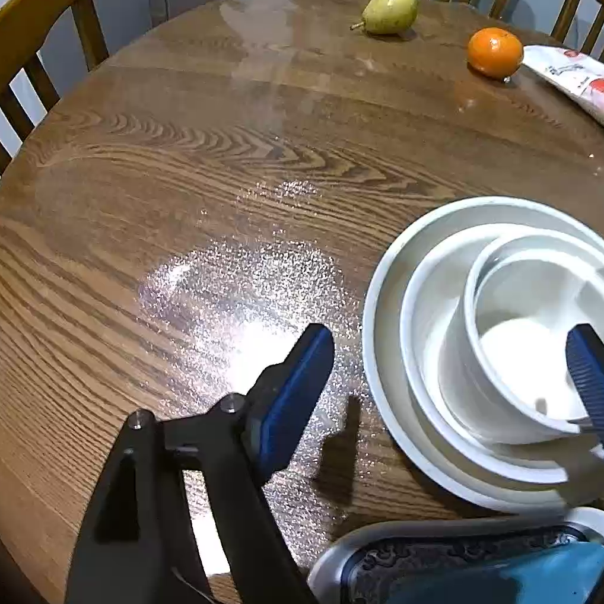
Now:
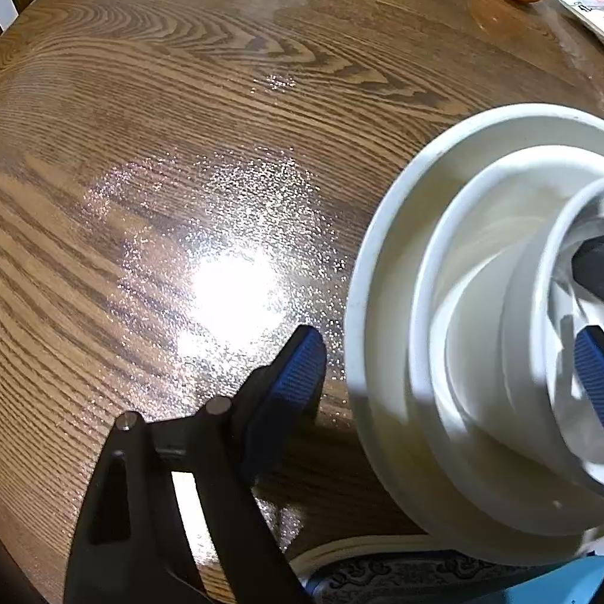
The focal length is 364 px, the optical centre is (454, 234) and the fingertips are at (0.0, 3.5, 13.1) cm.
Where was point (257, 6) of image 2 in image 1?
[270, 117]
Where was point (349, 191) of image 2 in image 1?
[362, 271]
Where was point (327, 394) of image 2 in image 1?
[360, 424]
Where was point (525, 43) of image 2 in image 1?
[501, 119]
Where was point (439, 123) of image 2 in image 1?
[429, 207]
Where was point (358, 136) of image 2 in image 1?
[365, 226]
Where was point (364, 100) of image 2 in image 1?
[367, 196]
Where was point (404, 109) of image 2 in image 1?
[401, 200]
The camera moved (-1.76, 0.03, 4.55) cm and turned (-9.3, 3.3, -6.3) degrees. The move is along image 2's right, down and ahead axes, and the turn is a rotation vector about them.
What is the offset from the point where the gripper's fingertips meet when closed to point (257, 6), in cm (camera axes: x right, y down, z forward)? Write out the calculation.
In image 1: (270, 117)
Lens distortion: too large to triangulate
Depth ~ 16.9 cm
Right of the camera ~ -12.3 cm
Down from the camera ~ -14.1 cm
From the fingertips = (right, down, depth) - fingertips = (-12.3, -14.1, 16.9) - (0.0, 3.5, 13.1) = (-12.3, -17.6, 3.8) cm
Would closing now pinch that exact spot? no
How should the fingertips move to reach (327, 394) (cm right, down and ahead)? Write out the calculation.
In image 1: (360, 424)
Lens distortion: too large to triangulate
Depth ~ 11.1 cm
Right of the camera ~ -4.4 cm
Down from the camera ~ 5.5 cm
From the fingertips = (right, down, depth) - fingertips = (-4.4, 5.5, 11.1) - (0.0, 3.5, 13.1) = (-4.4, 2.0, -2.0) cm
Would closing now pinch that exact spot? maybe
